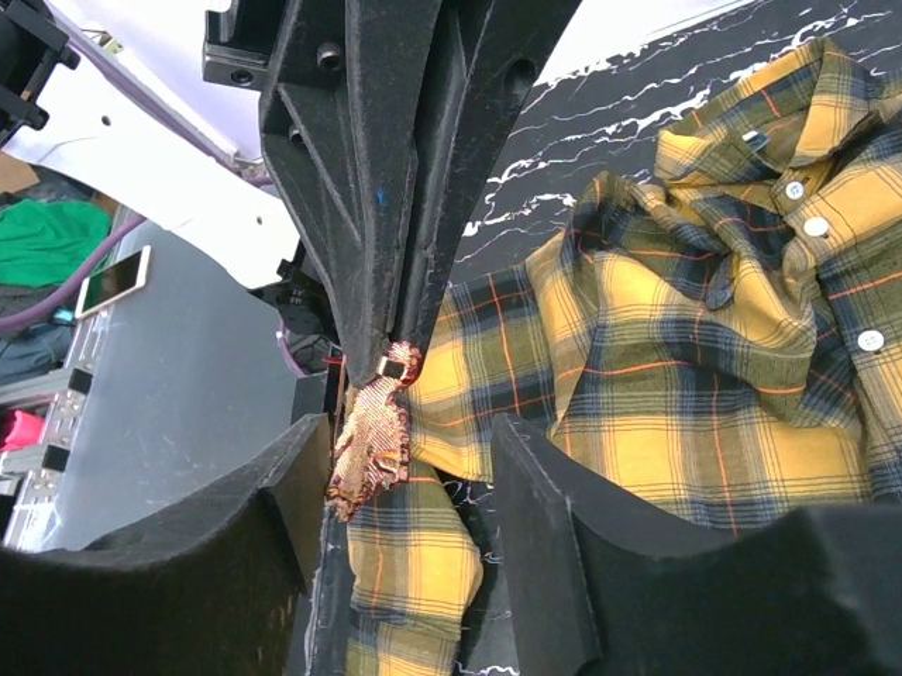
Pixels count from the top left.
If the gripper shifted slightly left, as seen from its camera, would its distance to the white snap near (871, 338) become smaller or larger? larger
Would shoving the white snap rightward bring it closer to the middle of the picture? no
